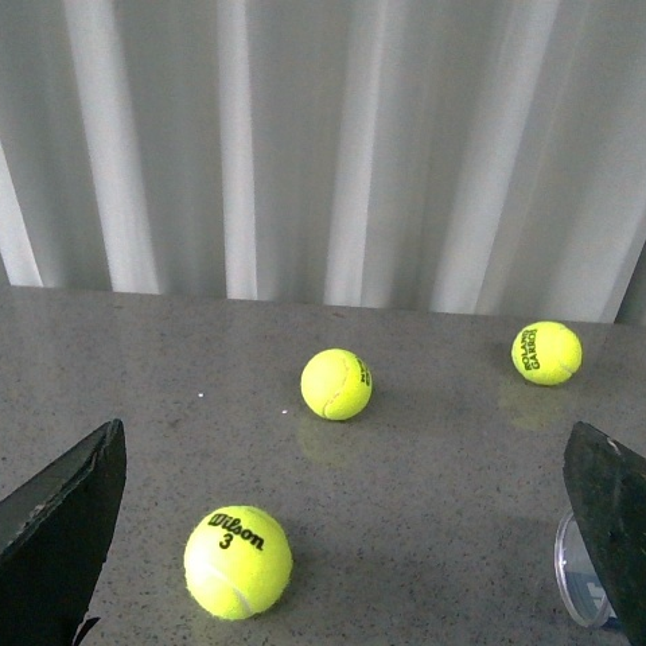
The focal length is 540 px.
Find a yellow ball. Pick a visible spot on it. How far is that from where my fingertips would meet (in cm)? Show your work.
Where the fingertips would meet: pixel (338, 444), depth ~ 10.2 cm
Yellow ball: pixel (236, 552), depth ~ 32.6 cm
Forward = object depth - fingertip depth = 32.6 - 10.2 = 22.4 cm
Right of the fingertips ~ -4.3 cm
Down from the fingertips ~ 11.4 cm
Straight-line distance = sqrt(forward**2 + right**2 + down**2) = sqrt(22.4**2 + (-4.3)**2 + 11.4**2) = 25.5 cm
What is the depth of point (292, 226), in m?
0.684
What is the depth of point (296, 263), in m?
0.714
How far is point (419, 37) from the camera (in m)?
0.550
